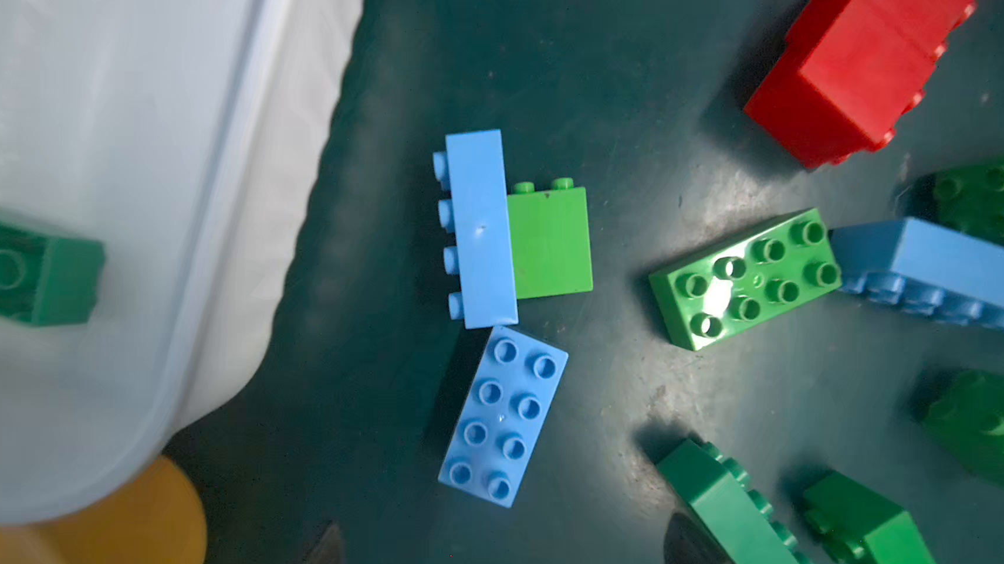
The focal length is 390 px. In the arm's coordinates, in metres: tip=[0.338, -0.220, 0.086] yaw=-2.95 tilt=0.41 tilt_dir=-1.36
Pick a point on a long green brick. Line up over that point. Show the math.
Long green brick: at (871, 534)
Spot straight below the gripper: (498, 427)
Offset right in the image ≈ 0.148 m
Offset up in the image ≈ -0.038 m
Image right, in the arm's axes = (cos(yaw), sin(yaw)) = (cos(-2.95), sin(-2.95)) = (-0.982, -0.190)
Image up, in the arm's axes = (-sin(yaw), cos(yaw)) = (0.190, -0.982)
Move = offset right · image right + offset up · image up = 0.148 · (-0.982, -0.190) + (-0.038) · (0.190, -0.982) = (-0.153, 0.009) m
Goal = tip + move = (0.338, -0.220) + (-0.153, 0.009) = (0.185, -0.211) m
Length of the move = √((-0.153)² + 0.009²) = 0.153 m
Lined up before the move (within 0.02 m)? 0.153 ≥ 0.02, so no
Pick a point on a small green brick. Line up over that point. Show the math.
Small green brick: at (757, 275)
Spot straight below the gripper: (498, 427)
Offset right in the image ≈ 0.104 m
Offset up in the image ≈ 0.058 m
Image right, in the arm's axes = (cos(yaw), sin(yaw)) = (cos(-2.95), sin(-2.95)) = (-0.982, -0.190)
Image up, in the arm's axes = (-sin(yaw), cos(yaw)) = (0.190, -0.982)
Move = offset right · image right + offset up · image up = 0.104 · (-0.982, -0.190) + 0.058 · (0.190, -0.982) = (-0.091, -0.077) m
Goal = tip + move = (0.338, -0.220) + (-0.091, -0.077) = (0.247, -0.297) m
Length of the move = √((-0.091)² + (-0.077)²) = 0.119 m
Lined up before the move (within 0.02 m)? 0.119 ≥ 0.02, so no
